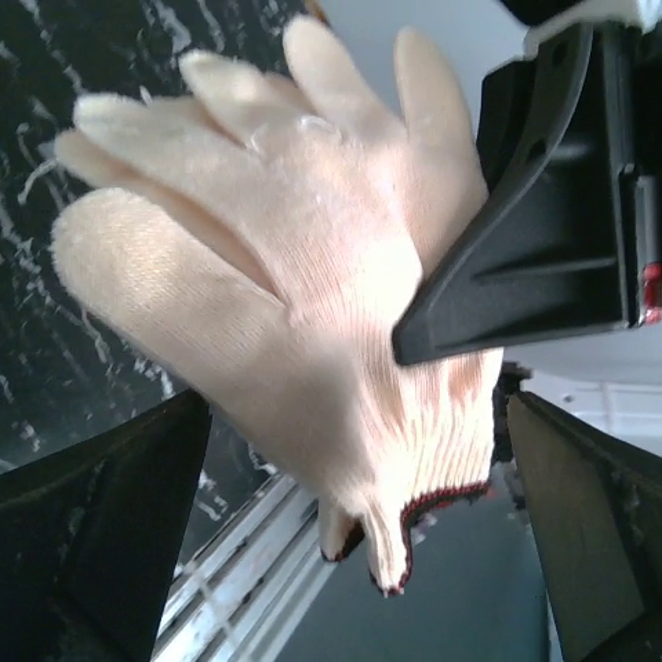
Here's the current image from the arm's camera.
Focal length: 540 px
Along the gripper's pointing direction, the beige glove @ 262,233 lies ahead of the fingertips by 0.035 meters.
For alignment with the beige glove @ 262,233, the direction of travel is left.
